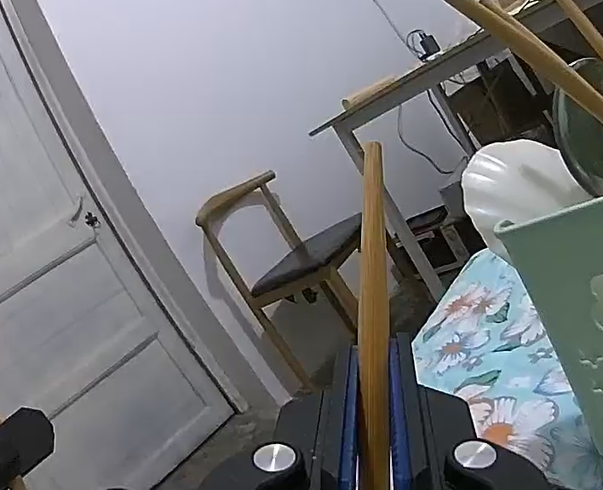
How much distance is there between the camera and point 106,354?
1.676m

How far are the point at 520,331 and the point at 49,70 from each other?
5.838 feet

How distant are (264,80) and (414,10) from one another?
37.49 inches

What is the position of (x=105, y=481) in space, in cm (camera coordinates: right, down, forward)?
(-67.9, 78.9, 155.3)

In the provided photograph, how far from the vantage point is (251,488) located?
0.071 meters

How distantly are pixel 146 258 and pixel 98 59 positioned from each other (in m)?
0.700

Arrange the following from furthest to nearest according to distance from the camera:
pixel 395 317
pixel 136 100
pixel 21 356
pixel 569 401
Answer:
pixel 395 317, pixel 136 100, pixel 21 356, pixel 569 401

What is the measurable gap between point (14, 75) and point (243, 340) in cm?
126.0

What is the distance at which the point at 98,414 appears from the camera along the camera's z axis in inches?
63.24

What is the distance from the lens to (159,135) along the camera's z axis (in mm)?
1679

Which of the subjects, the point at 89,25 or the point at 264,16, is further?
the point at 264,16

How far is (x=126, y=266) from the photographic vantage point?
1.783 m

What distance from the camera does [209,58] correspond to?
185.1 cm

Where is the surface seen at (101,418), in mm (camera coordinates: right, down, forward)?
(-683, 579, 1610)

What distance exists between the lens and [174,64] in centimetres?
176.1

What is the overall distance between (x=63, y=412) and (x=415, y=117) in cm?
180.0

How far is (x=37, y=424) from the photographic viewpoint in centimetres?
17.5

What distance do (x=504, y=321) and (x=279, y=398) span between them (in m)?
1.450

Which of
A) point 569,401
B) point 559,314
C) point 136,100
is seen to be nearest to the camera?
point 559,314

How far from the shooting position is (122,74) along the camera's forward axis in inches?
64.41

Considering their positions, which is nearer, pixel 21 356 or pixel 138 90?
pixel 21 356

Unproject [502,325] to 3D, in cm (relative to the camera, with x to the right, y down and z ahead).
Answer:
(15.1, 6.2, 37.2)

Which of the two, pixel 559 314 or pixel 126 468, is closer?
pixel 559 314
